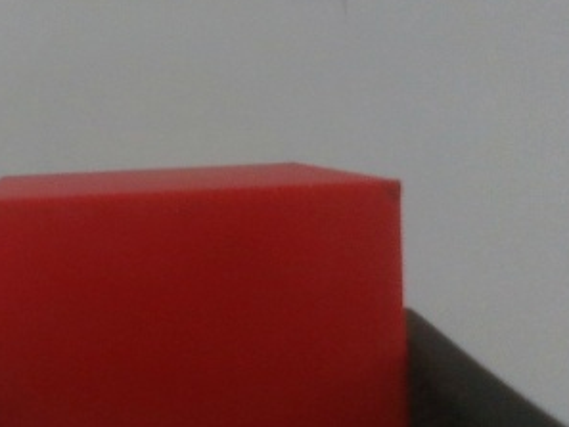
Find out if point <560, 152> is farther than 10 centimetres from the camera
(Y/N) Y.
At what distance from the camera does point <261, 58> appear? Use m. Point <261, 58> sits about 0.241 metres away.
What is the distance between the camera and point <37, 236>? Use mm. It's about 99 millimetres away.
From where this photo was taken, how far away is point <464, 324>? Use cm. 25.4 centimetres, roughly.
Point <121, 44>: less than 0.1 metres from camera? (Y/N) N.
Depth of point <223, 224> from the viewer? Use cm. Roughly 10.3 centimetres.
